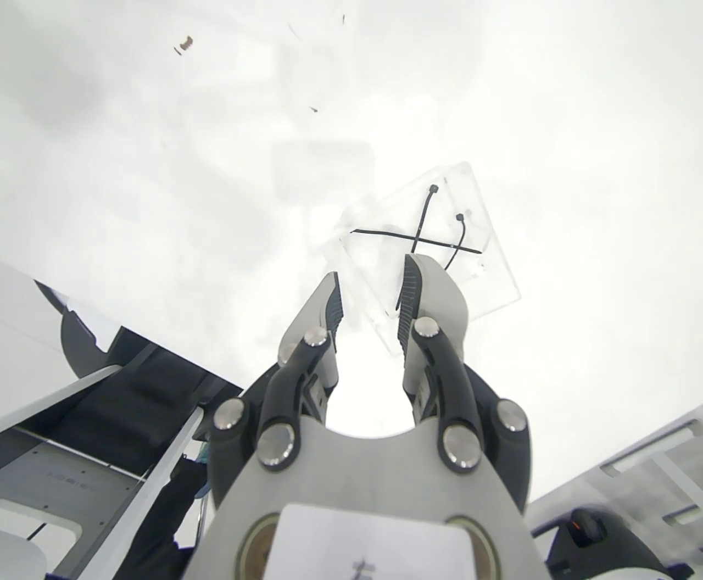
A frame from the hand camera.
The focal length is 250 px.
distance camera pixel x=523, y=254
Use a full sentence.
Pixel x=523, y=254 appears at a camera distance of 0.187 metres.

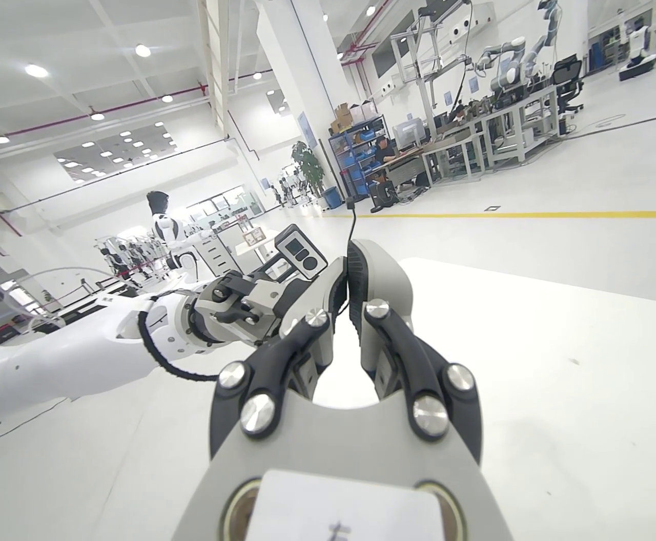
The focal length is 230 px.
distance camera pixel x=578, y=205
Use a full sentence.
Pixel x=578, y=205 appears at a camera distance of 1.879 metres.

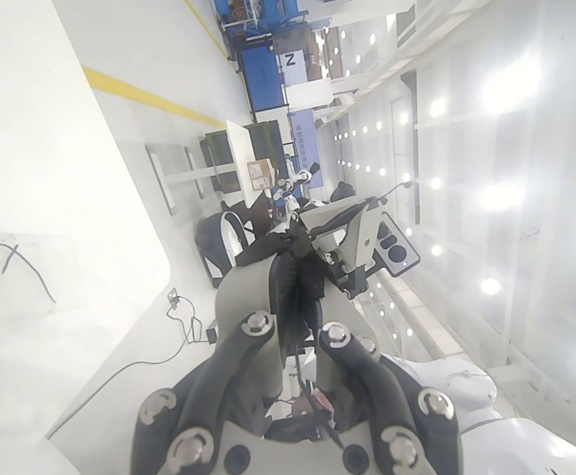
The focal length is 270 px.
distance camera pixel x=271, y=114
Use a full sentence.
Pixel x=271, y=114 appears at a camera distance of 6.060 metres.

